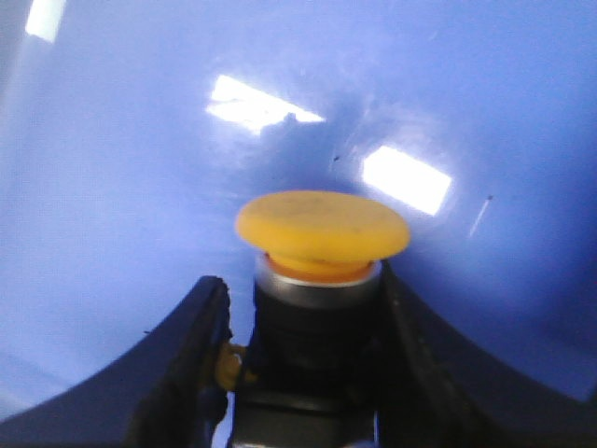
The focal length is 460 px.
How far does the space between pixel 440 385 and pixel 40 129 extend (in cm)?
13.5

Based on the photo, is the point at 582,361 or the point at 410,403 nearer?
the point at 410,403

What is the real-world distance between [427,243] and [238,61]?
0.252ft

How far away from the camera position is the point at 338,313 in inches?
3.64

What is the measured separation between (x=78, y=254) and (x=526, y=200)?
13.7 centimetres

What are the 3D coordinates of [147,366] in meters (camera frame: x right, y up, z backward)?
(-0.025, -0.026, -0.076)

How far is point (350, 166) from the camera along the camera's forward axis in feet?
0.445

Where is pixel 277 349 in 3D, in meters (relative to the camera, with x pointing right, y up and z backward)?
(-0.004, -0.025, -0.078)

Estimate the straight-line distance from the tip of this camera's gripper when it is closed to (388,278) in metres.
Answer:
0.027

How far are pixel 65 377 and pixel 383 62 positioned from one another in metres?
0.143

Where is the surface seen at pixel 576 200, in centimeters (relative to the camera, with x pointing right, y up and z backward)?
(7.8, 0.1, -13.1)

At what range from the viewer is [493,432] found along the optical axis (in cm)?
5.1

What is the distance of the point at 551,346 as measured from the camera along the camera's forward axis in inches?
5.38

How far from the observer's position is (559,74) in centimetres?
12.7

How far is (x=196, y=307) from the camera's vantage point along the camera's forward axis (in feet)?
0.336

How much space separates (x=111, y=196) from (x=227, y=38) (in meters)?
0.060

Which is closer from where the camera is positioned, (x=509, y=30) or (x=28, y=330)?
(x=509, y=30)

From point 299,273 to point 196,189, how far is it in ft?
0.192

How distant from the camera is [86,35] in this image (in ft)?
0.450

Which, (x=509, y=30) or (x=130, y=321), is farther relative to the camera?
(x=130, y=321)

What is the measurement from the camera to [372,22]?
129 millimetres

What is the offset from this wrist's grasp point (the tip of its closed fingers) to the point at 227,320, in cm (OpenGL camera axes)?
(-1.9, 0.2, -0.6)

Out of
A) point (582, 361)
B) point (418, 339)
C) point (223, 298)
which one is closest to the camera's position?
point (418, 339)

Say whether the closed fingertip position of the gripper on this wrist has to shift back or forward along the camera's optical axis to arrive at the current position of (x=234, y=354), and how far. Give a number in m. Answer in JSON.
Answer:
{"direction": "back", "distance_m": 0.039}

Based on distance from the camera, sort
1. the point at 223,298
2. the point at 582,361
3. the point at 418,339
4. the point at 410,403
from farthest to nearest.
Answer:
the point at 582,361
the point at 223,298
the point at 418,339
the point at 410,403

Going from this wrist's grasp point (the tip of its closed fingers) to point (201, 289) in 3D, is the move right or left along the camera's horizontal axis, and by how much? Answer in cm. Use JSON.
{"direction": "left", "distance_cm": 2.3}

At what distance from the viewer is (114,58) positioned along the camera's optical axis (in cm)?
13.7
